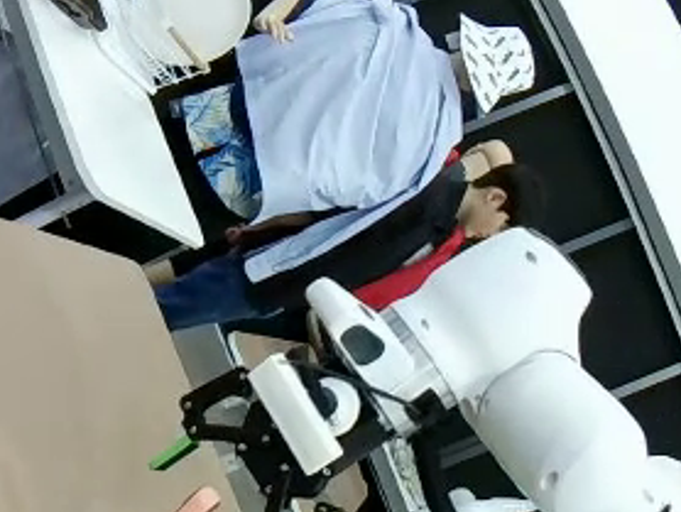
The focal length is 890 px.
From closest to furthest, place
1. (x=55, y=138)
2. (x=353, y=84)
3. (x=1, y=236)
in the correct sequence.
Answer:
(x=1, y=236)
(x=55, y=138)
(x=353, y=84)

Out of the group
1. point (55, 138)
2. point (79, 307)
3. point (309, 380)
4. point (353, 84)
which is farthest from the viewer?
point (353, 84)

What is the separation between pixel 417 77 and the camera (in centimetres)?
204.3

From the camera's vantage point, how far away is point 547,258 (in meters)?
0.63

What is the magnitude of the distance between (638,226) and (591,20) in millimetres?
1035

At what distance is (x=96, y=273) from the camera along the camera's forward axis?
1.03m

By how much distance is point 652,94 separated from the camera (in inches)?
161.36

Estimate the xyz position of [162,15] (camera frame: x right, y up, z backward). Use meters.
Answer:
(-0.369, 0.518, -1.833)

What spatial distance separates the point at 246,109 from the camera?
2.01m

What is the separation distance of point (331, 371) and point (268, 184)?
1445mm

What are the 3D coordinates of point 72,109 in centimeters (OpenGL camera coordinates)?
(-39.4, 22.6, -127.8)

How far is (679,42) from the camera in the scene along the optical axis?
4.11m

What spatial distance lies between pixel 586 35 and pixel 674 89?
19.50 inches

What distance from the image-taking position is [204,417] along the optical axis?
64.1 cm

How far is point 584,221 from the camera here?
4343mm

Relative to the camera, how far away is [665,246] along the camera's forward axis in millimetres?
4122

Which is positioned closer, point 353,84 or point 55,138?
point 55,138

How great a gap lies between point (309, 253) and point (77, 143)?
3.386 feet

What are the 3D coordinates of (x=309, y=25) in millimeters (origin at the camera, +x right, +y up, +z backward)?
(-66, 530, -2004)

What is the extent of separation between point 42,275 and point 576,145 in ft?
12.62

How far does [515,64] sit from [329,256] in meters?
0.67

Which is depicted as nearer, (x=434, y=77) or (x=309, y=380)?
(x=309, y=380)
